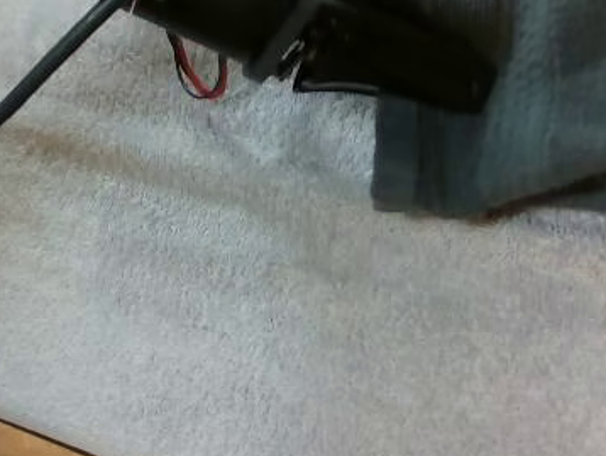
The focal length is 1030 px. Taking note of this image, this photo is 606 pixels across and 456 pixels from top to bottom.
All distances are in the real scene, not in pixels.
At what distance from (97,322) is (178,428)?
80mm

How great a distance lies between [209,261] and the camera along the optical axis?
0.512 m

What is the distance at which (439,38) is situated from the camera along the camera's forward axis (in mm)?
406

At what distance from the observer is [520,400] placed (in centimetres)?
41.3

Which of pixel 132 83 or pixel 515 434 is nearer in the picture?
pixel 515 434

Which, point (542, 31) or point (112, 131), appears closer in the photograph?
point (542, 31)

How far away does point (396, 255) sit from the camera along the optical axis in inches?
17.99

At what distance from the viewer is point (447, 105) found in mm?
420

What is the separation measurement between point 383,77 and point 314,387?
0.145 meters

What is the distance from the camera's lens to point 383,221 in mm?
464

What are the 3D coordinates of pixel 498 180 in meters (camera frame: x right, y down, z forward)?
(0.078, -0.019, 0.419)

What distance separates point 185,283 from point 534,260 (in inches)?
7.09

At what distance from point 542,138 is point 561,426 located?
0.112 metres

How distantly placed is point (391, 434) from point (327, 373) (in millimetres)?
42

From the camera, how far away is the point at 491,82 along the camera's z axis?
418mm

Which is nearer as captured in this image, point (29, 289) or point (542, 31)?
point (542, 31)

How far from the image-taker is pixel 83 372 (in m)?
0.541

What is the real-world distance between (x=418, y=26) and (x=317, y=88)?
0.157ft

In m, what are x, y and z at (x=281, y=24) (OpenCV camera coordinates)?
(-0.008, -0.075, 0.381)

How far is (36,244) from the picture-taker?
22.85 inches

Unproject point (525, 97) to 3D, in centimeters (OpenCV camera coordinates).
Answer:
(8.8, -5.1, 41.4)
